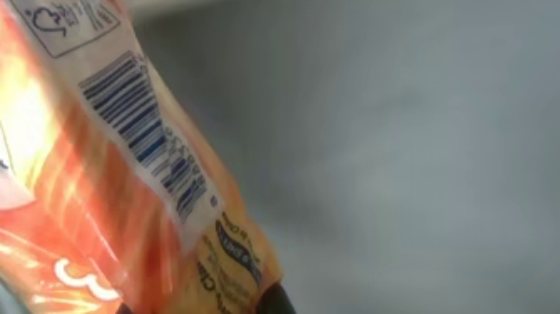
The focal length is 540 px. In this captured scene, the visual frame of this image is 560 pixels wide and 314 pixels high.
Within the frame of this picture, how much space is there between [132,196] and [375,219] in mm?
111

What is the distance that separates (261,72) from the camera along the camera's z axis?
15.6 centimetres

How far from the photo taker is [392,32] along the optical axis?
0.510 feet

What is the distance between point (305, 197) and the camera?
0.17 meters

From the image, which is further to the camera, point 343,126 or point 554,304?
point 554,304

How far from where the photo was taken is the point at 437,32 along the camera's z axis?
15.7cm

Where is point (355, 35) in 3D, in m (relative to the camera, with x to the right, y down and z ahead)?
(0.020, -0.034, 0.155)

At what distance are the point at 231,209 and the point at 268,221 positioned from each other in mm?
85

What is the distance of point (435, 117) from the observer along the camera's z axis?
0.16 metres

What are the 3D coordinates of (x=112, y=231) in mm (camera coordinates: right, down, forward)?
(-22, 10, 71)

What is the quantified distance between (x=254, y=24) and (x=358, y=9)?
0.094 feet

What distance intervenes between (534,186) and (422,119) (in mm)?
39

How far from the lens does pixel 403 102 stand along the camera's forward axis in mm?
162

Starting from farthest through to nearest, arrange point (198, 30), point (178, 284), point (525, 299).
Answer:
point (525, 299) → point (198, 30) → point (178, 284)

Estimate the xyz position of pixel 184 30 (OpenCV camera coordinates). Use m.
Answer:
(-0.027, -0.036, 0.150)

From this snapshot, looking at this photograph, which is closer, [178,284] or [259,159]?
[178,284]

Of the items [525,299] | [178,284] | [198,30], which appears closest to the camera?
[178,284]

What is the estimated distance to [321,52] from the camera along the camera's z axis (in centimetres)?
15.5

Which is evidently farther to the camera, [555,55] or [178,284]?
[555,55]

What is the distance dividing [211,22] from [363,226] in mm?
76

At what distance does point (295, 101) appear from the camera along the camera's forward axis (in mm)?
159

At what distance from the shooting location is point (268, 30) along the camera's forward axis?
0.500 ft

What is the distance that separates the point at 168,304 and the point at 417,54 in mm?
113
